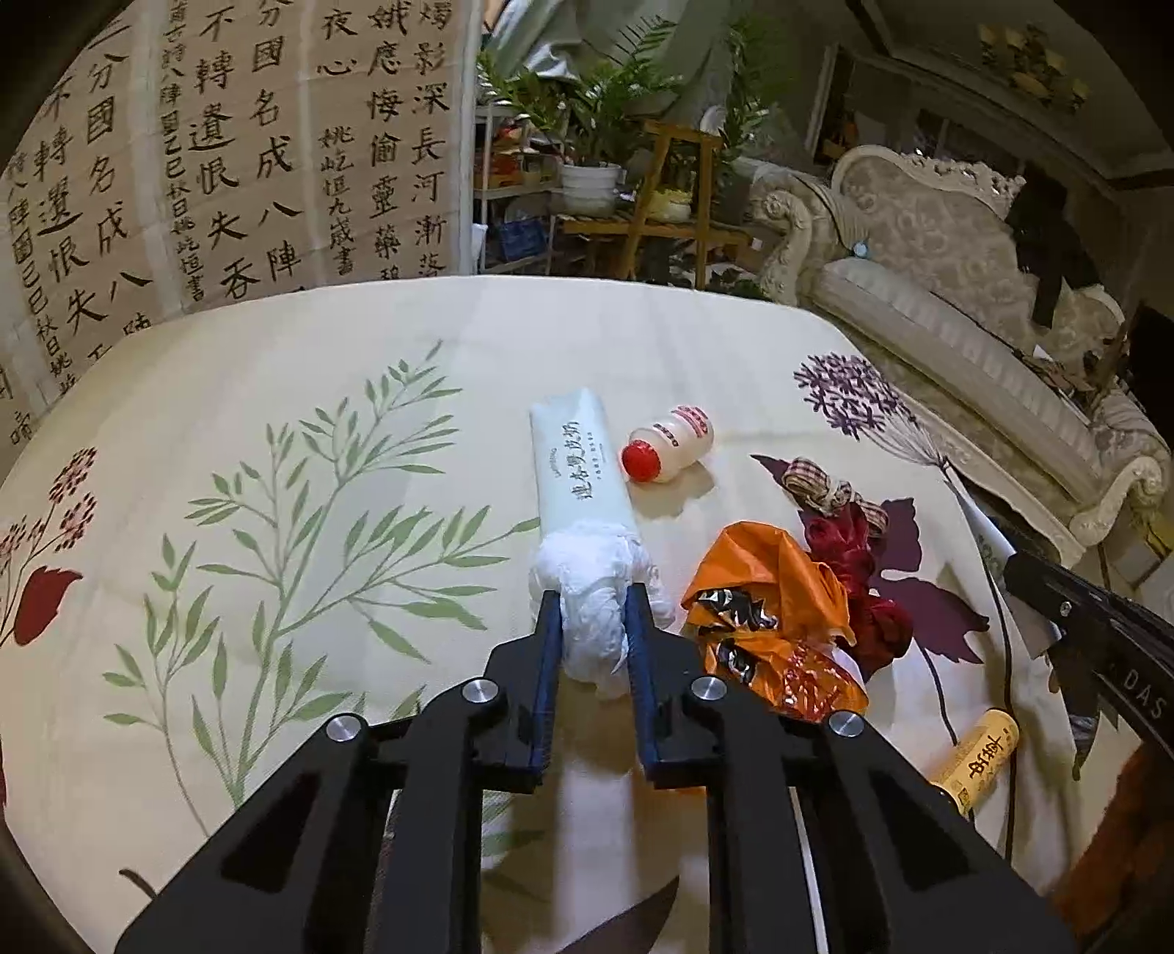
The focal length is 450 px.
Give the small red-capped bottle's coordinates in the camera frame, in millimetres, with axes x right, y down, z forward.

28, -18, 177

Relative to the camera, where is the orange wrapper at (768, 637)? Axes are x right, y down, z forward; units are millimetres.

48, 39, 112

